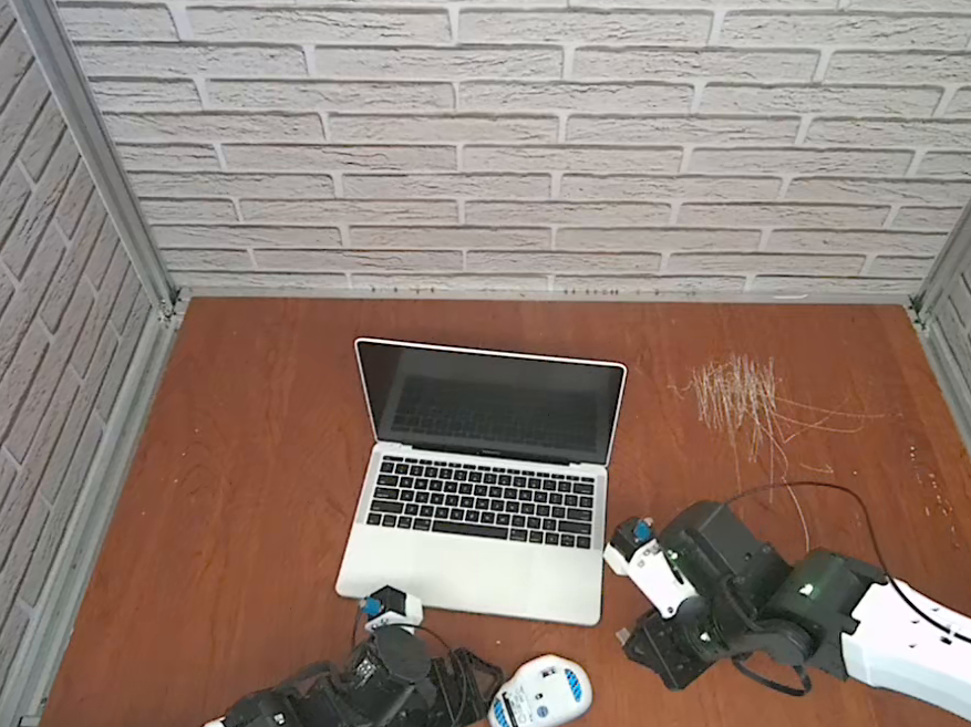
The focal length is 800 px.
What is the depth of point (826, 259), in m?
1.22
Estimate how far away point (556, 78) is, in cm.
99.2
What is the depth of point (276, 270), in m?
1.24
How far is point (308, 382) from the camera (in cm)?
114.0
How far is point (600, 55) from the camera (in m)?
0.97
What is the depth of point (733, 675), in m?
0.70
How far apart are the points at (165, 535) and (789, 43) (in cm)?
95.9
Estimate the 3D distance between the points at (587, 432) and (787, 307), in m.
0.41
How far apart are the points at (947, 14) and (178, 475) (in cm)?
108.4
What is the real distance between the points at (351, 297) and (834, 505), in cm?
76.0
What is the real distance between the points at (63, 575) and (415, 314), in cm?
58.2
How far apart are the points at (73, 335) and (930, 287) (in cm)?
121.8
